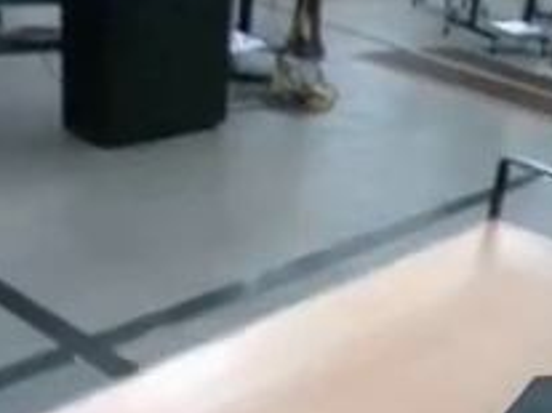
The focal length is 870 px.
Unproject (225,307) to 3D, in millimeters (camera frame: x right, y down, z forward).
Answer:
(-122, 266, 2354)

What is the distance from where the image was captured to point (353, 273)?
2587mm

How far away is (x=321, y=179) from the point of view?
3.285 metres

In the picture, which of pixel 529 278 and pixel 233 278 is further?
pixel 233 278

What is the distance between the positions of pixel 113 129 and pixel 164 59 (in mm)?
313

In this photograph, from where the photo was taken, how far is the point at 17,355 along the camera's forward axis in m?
2.096

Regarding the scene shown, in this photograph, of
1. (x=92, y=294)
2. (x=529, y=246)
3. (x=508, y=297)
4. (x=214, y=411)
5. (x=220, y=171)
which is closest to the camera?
(x=214, y=411)

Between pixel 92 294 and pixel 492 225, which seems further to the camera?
pixel 92 294

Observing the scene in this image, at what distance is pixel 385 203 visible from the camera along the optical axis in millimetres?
3114

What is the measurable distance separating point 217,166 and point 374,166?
60.7 centimetres

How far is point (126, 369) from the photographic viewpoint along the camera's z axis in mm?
2065

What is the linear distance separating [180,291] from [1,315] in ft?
1.383

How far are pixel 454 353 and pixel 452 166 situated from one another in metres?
3.304

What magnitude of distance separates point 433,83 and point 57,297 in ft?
9.585

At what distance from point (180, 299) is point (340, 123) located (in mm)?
1744

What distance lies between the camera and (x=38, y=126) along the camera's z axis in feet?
11.506

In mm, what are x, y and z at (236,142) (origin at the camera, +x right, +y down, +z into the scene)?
(-136, -247, 3565)

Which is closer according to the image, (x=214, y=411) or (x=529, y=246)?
(x=214, y=411)

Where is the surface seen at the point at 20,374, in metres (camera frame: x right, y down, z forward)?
(-0.530, 0.365, 2.029)

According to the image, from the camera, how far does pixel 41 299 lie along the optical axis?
233.2 cm

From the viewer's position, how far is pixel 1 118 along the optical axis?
355.1cm

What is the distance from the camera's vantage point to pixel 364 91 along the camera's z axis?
4424 millimetres

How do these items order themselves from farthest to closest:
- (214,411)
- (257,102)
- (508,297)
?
1. (257,102)
2. (508,297)
3. (214,411)
